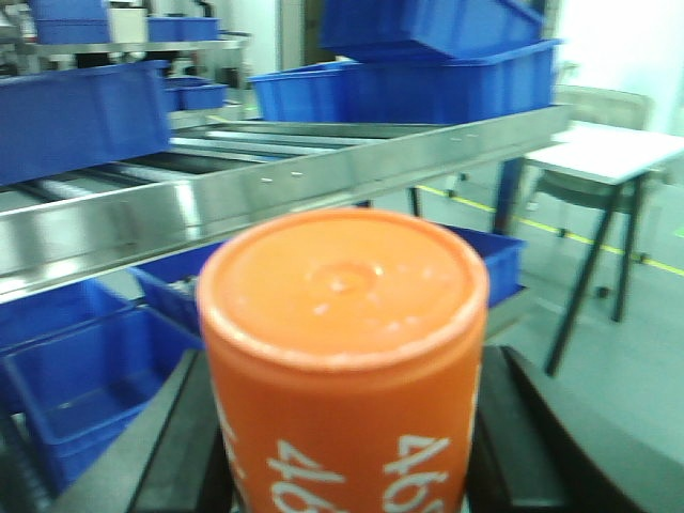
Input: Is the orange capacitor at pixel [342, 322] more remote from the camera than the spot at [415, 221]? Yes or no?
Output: No
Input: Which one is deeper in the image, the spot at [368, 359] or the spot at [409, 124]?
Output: The spot at [409, 124]
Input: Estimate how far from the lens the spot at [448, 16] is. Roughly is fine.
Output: 1146 millimeters
